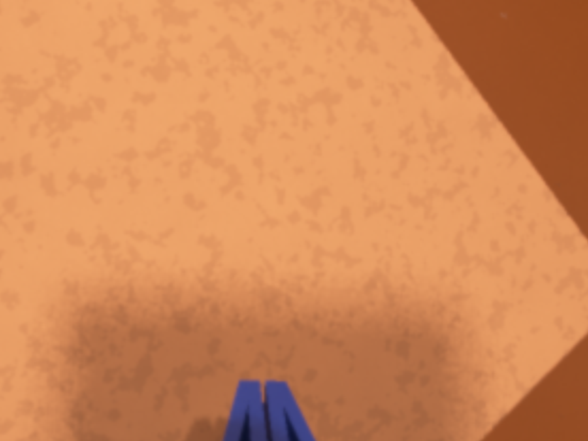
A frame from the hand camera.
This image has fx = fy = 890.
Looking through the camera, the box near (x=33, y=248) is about 15.7 centimetres away.
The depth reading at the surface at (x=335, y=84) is 17.8 centimetres.
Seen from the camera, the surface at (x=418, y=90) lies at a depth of 18.4 centimetres.
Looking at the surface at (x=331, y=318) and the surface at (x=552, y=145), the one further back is the surface at (x=552, y=145).
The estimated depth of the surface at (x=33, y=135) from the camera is 15.8 centimetres.
